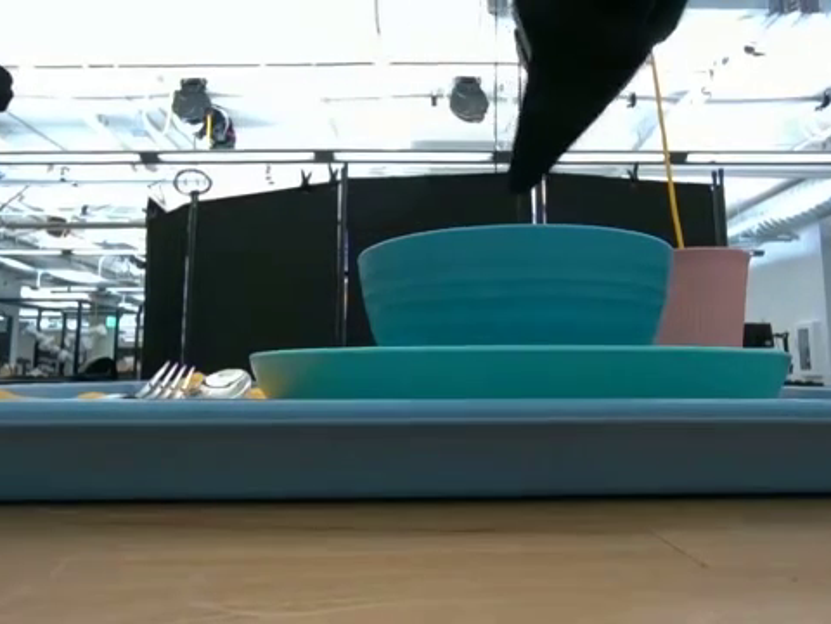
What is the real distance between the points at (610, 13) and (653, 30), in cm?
1.7
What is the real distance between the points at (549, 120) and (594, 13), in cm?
4.3
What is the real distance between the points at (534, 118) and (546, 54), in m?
0.025
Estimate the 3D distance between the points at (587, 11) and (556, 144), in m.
0.051
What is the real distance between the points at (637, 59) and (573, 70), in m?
0.025
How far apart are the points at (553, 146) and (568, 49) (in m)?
0.039
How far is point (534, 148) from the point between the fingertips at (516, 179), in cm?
1.7
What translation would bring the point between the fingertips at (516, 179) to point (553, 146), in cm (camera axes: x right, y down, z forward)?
1.3, -1.1, -1.4
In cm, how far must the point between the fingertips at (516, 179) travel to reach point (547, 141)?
2.2
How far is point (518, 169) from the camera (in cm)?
25.1
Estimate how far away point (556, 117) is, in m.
0.239
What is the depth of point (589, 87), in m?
0.231
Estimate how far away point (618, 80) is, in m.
0.226
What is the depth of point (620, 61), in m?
0.224
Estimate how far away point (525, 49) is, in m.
0.266
